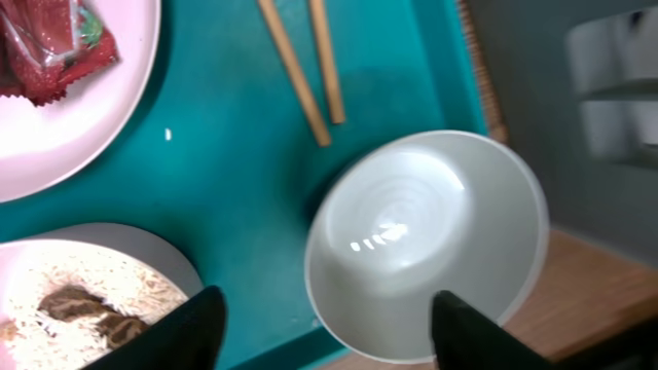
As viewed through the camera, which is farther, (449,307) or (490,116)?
(490,116)

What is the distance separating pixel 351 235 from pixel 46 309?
15.5 centimetres

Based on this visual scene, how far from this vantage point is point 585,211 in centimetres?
17.7

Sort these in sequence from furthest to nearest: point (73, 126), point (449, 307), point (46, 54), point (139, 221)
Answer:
1. point (139, 221)
2. point (73, 126)
3. point (46, 54)
4. point (449, 307)

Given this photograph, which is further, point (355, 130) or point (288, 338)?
point (288, 338)

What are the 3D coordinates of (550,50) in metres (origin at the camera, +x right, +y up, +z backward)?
(0.098, 0.060, -0.147)

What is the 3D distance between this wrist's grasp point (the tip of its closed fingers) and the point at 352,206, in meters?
0.095

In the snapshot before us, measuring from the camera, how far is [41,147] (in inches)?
6.11

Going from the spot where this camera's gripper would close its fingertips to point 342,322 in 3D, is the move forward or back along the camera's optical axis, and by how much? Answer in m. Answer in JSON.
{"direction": "forward", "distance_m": 0.073}

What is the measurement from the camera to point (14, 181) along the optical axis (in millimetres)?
151

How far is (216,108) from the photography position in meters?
0.167

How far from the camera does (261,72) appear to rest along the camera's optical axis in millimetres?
166

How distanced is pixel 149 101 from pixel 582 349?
34.5 cm

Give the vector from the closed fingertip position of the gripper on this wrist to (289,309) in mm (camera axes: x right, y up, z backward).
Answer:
(-24, -43, -110)

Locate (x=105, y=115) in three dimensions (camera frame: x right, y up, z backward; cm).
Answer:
(-10.4, 3.3, -15.3)

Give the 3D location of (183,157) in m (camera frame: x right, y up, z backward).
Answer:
(-0.076, 0.015, -0.171)

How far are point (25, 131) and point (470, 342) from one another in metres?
0.199

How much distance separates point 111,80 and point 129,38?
0.068 ft

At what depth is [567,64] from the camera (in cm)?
14.3

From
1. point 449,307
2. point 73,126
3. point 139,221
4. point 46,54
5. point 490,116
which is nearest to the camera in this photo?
point 449,307

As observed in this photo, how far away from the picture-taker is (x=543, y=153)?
0.604 feet

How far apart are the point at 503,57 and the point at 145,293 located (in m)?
0.223

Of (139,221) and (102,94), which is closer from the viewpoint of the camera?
(102,94)

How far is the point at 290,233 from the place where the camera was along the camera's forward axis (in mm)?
192

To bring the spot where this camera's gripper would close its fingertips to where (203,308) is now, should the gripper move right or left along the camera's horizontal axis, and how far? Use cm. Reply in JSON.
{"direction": "left", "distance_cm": 3.0}

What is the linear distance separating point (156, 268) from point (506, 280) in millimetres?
175

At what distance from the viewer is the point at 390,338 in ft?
0.590
